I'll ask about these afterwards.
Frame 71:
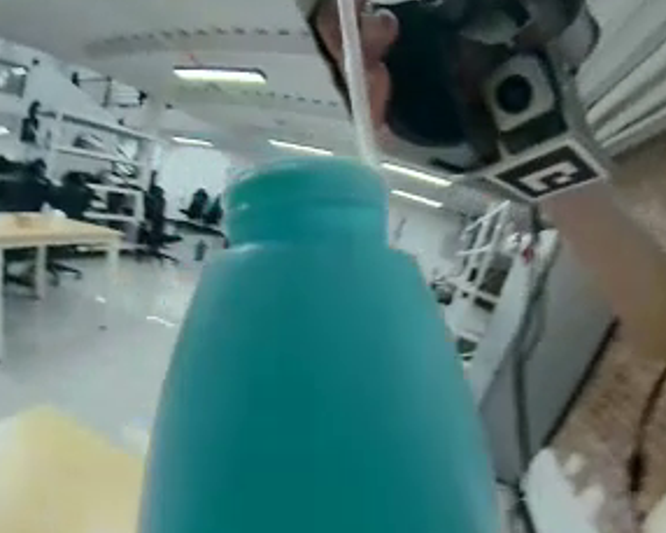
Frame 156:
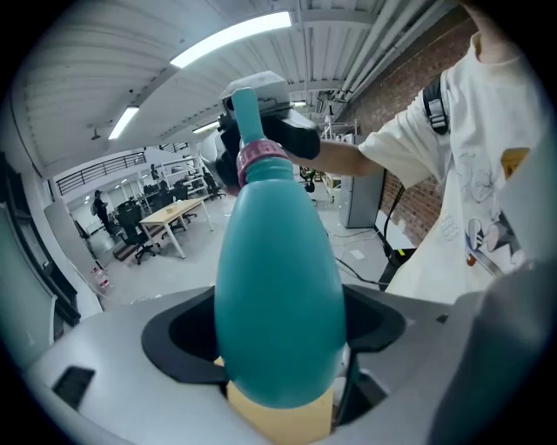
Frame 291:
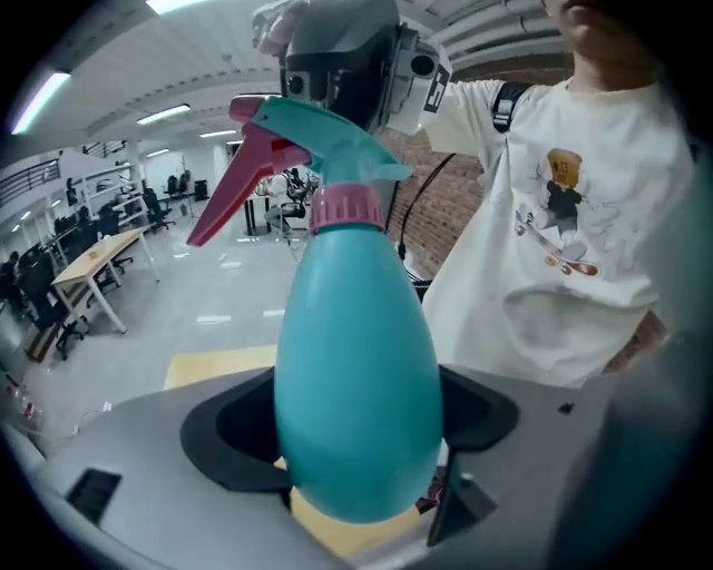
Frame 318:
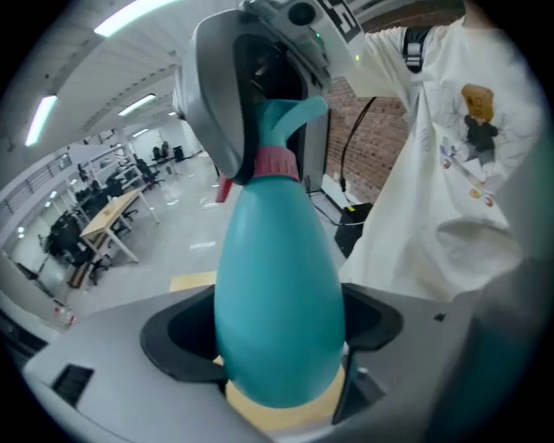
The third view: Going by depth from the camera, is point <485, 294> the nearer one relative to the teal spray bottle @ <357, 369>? no
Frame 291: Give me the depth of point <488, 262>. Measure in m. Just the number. 0.190
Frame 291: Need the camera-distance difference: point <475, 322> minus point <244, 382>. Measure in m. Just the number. 0.132
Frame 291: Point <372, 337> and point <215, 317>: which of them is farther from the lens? point <215, 317>
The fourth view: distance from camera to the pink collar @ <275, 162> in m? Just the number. 0.068
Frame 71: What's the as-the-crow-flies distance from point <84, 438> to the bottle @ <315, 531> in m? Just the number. 0.580
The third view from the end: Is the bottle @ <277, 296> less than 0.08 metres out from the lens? yes
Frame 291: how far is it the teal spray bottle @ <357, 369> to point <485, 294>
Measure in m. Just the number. 0.214
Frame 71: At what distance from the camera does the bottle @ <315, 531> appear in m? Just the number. 0.048
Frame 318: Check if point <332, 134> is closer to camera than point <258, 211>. no
